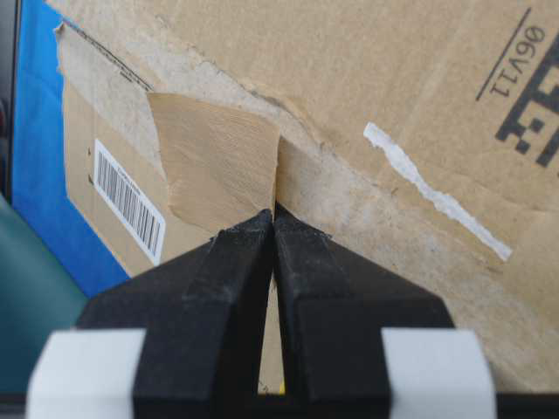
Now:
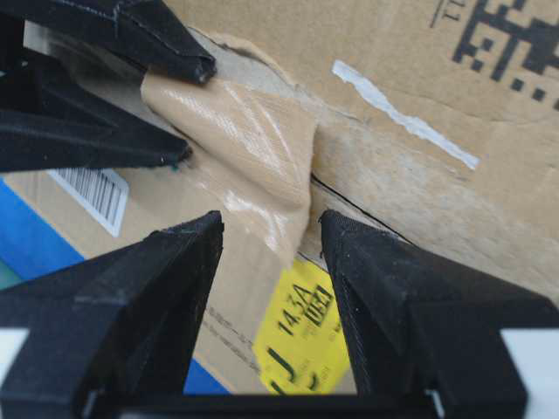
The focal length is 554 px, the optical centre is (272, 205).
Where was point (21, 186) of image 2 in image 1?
[80, 202]
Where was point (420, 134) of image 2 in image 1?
[449, 214]
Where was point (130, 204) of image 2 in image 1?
[167, 238]
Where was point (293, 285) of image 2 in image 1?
hidden
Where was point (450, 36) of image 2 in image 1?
[496, 111]
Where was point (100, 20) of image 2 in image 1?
moved
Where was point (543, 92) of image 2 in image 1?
out of view
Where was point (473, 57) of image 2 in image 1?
[520, 137]
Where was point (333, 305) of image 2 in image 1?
hidden
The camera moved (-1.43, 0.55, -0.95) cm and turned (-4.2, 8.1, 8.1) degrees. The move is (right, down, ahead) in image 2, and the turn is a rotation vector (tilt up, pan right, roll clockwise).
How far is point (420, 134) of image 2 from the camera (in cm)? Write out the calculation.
Same point in image 1: (449, 214)
Lens distortion: small
Without the rotation = (449, 214) rotated by (4.2, -8.1, -8.1) degrees = (363, 155)
Shift in x = 363 - 420 = -57 px
Pixels from centre = 363 - 272 = 91 px
Depth = (focal length × move right - pixels from centre × move ahead) / shift = (554 × (-1.43) - 91 × (-0.95)) / (-57) = (-792.22 - (-86.45)) / (-57) = -705.77 / (-57) = 12.4 cm
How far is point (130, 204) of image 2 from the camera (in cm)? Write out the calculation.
Same point in image 1: (167, 238)
Lens distortion: small
Without the rotation = (167, 238) rotated by (4.2, -8.1, -8.1) degrees = (87, 219)
Shift in x = 87 - 130 = -43 px
Pixels from centre = 87 - 272 = -185 px
Depth = (focal length × move right - pixels from centre × move ahead) / shift = (554 × (-1.43) - (-185) × (-0.95)) / (-43) = (-792.22 - 175.75) / (-43) = -967.97 / (-43) = 22.5 cm
